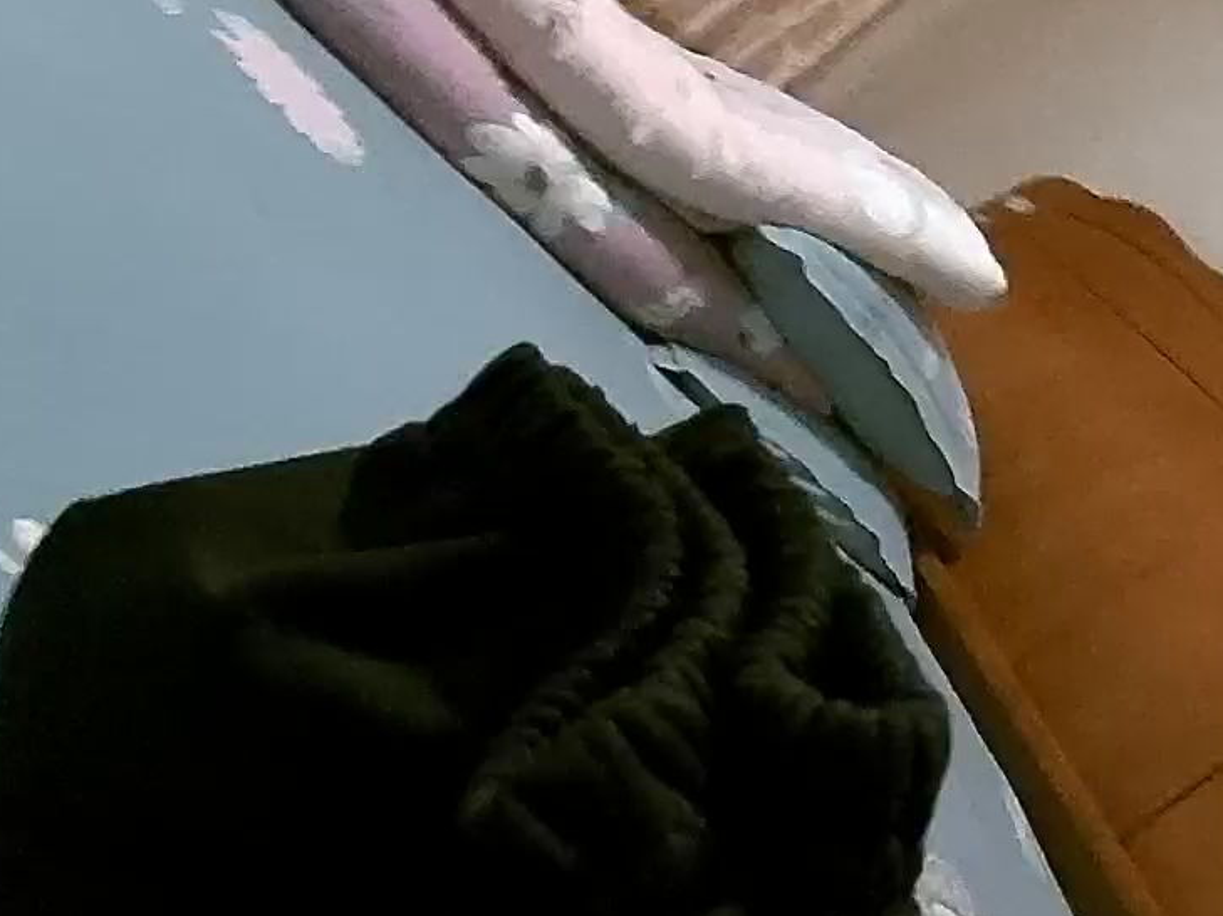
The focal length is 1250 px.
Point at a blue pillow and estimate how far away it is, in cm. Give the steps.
Location: (861, 329)
Edge pixels: (832, 398), (932, 327)
Apparent size = sqrt((932 - 832)^2 + (398 - 327)^2) = 123 px
Actual size ≈ 13.0 cm
Distance = focal length * actual size / apparent size = 1250 * 13.0 / 123 = 132.1 cm
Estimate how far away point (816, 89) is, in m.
2.541
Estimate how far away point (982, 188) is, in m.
2.174
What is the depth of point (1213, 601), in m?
1.194
